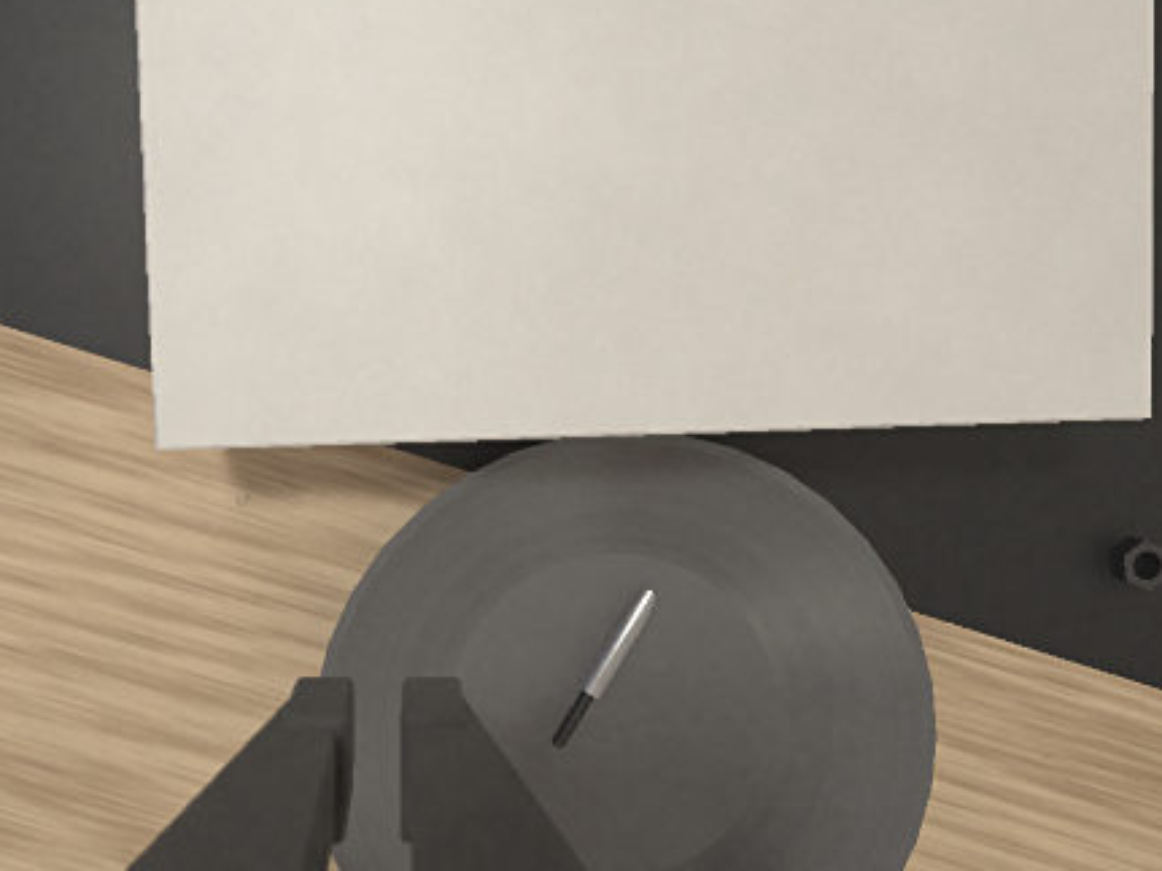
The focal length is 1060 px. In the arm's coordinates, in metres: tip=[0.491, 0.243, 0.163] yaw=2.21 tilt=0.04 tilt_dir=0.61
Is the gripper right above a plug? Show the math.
Plug: pixel (607, 659)
Going straight down, the gripper lands at: (394, 562)
Offset right in the picture ≈ 0.059 m
Offset up in the picture ≈ -0.030 m
Picture right, in the arm's axes = (cos(yaw), sin(yaw)) = (cos(2.21), sin(2.21)) = (-0.597, 0.803)
Picture up, in the arm's axes = (-sin(yaw), cos(yaw)) = (-0.803, -0.597)
Move = offset right × picture right + offset up × picture up = 0.059 × (-0.597, 0.803) + (-0.030) × (-0.803, -0.597) = (-0.011, 0.065) m
New position = tip + move = (0.491, 0.243) + (-0.011, 0.065) = (0.480, 0.308) m
Distance to move = √((-0.011)² + 0.065²) = 0.066 m
Lined up (within 0.02 m)? 0.066 ≥ 0.02, so no
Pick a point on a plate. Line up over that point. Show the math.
Plate: pixel (710, 699)
Going straight down, the gripper lands at: (394, 562)
Offset right in the picture ≈ 0.089 m
Offset up in the picture ≈ -0.044 m
Picture right, in the arm's axes = (cos(yaw), sin(yaw)) = (cos(2.21), sin(2.21)) = (-0.597, 0.803)
Picture up, in the arm's axes = (-sin(yaw), cos(yaw)) = (-0.803, -0.597)
Move = offset right × picture right + offset up × picture up = 0.089 × (-0.597, 0.803) + (-0.044) × (-0.803, -0.597) = (-0.018, 0.098) m
New position = tip + move = (0.491, 0.243) + (-0.018, 0.098) = (0.473, 0.341) m
Distance to move = √((-0.018)² + 0.098²) = 0.100 m
Lined up already (within 0.02 m)? 0.100 ≥ 0.02, so no
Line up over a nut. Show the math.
Nut: pixel (1149, 570)
Going straight down, the gripper lands at: (394, 562)
Offset right in the picture ≈ 0.216 m
Offset up in the picture ≈ -0.009 m
Picture right, in the arm's axes = (cos(yaw), sin(yaw)) = (cos(2.21), sin(2.21)) = (-0.597, 0.803)
Picture up, in the arm's axes = (-sin(yaw), cos(yaw)) = (-0.803, -0.597)
Move = offset right × picture right + offset up × picture up = 0.216 × (-0.597, 0.803) + (-0.009) × (-0.803, -0.597) = (-0.122, 0.179) m
New position = tip + move = (0.491, 0.243) + (-0.122, 0.179) = (0.369, 0.422) m
Distance to move = √((-0.122)² + 0.179²) = 0.217 m
Lined up already (within 0.02 m)? 0.217 ≥ 0.02, so no
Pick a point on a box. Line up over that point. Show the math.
Box: pixel (643, 165)
Going straight down, the gripper lands at: (394, 562)
Offset right in the picture ≈ 0.055 m
Offset up in the picture ≈ 0.096 m
Picture right, in the arm's axes = (cos(yaw), sin(yaw)) = (cos(2.21), sin(2.21)) = (-0.597, 0.803)
Picture up, in the arm's axes = (-sin(yaw), cos(yaw)) = (-0.803, -0.597)
Move = offset right × picture right + offset up × picture up = 0.055 × (-0.597, 0.803) + 0.096 × (-0.803, -0.597) = (-0.110, -0.013) m
New position = tip + move = (0.491, 0.243) + (-0.110, -0.013) = (0.381, 0.230) m
Distance to move = √((-0.110)² + (-0.013)²) = 0.111 m
Lined up already (within 0.02 m)? 0.111 ≥ 0.02, so no
